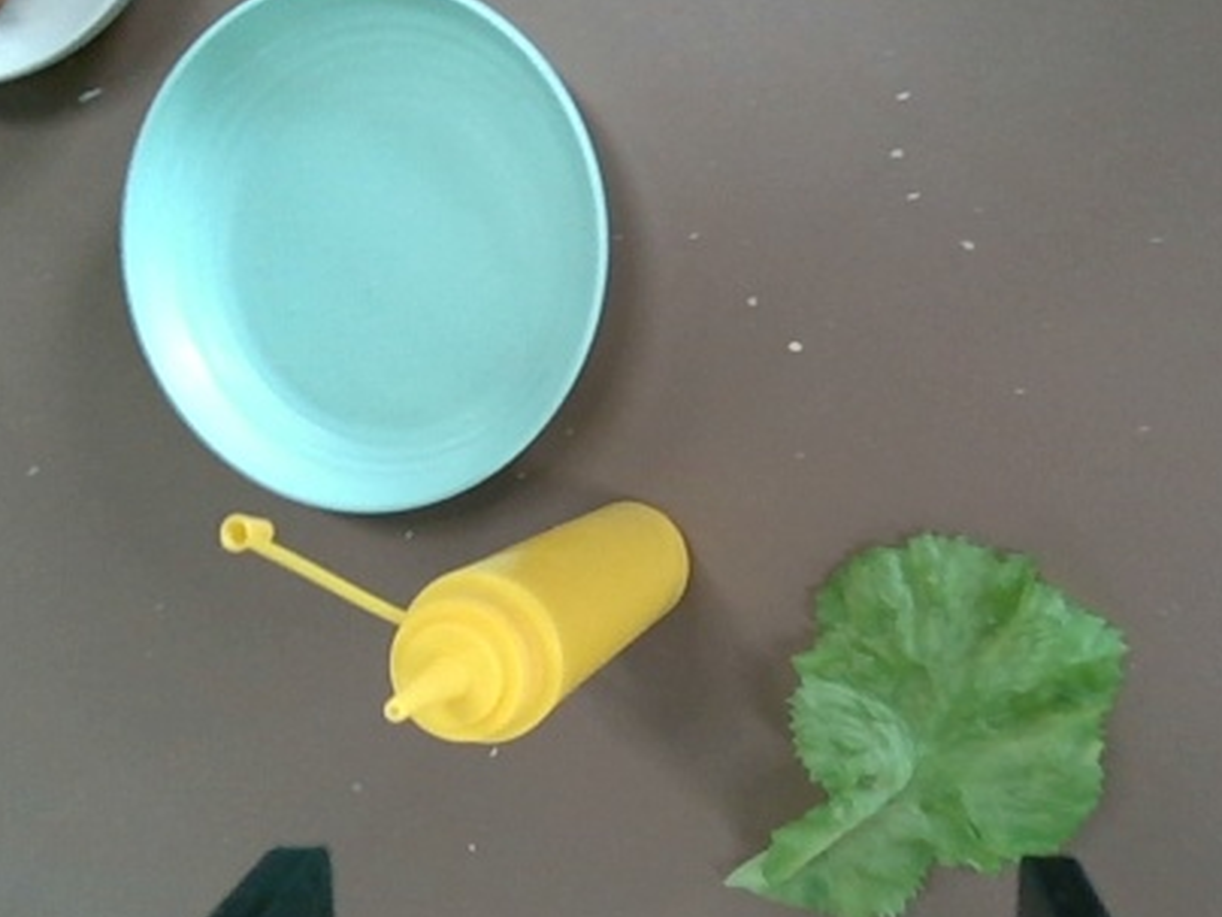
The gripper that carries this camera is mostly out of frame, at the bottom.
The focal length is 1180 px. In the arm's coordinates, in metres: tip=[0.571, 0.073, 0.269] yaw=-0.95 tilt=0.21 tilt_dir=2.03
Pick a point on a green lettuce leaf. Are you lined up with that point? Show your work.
Green lettuce leaf: at (954, 694)
Spot straight below the gripper: (875, 560)
Error right in the picture ≈ 0.028 m
Error up in the picture ≈ -0.046 m
Picture right, in the arm's axes = (cos(yaw), sin(yaw)) = (cos(-0.95), sin(-0.95)) = (0.582, -0.813)
Picture up, in the arm's axes = (-sin(yaw), cos(yaw)) = (0.813, 0.582)
Move = error right × picture right + error up × picture up = 0.028 × (0.582, -0.813) + (-0.046) × (0.813, 0.582) = (-0.021, -0.050) m
New position = tip + move = (0.571, 0.073) + (-0.021, -0.050) = (0.550, 0.023) m
Distance to move = √((-0.021)² + (-0.050)²) = 0.054 m
Lined up (within 0.02 m)? 0.054 ≥ 0.02, so no
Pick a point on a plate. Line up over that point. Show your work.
Plate: at (370, 210)
Spot straight below the gripper: (875, 560)
Error right in the picture ≈ -0.193 m
Error up in the picture ≈ 0.132 m
Picture right, in the arm's axes = (cos(yaw), sin(yaw)) = (cos(-0.95), sin(-0.95)) = (0.582, -0.813)
Picture up, in the arm's axes = (-sin(yaw), cos(yaw)) = (0.813, 0.582)
Move = error right × picture right + error up × picture up = -0.193 × (0.582, -0.813) + 0.132 × (0.813, 0.582) = (-0.005, 0.234) m
New position = tip + move = (0.571, 0.073) + (-0.005, 0.234) = (0.566, 0.307) m
Distance to move = √((-0.005)² + 0.234²) = 0.234 m
Lined up before the move (within 0.02 m)? 0.234 ≥ 0.02, so no
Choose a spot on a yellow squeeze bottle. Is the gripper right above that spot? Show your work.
Yellow squeeze bottle: at (503, 634)
Spot straight below the gripper: (875, 560)
Error right in the picture ≈ -0.082 m
Error up in the picture ≈ 0.004 m
Picture right, in the arm's axes = (cos(yaw), sin(yaw)) = (cos(-0.95), sin(-0.95)) = (0.582, -0.813)
Picture up, in the arm's axes = (-sin(yaw), cos(yaw)) = (0.813, 0.582)
Move = error right × picture right + error up × picture up = -0.082 × (0.582, -0.813) + 0.004 × (0.813, 0.582) = (-0.044, 0.069) m
New position = tip + move = (0.571, 0.073) + (-0.044, 0.069) = (0.527, 0.142) m
Distance to move = √((-0.044)² + 0.069²) = 0.082 m
Lined up (within 0.02 m)? 0.082 ≥ 0.02, so no
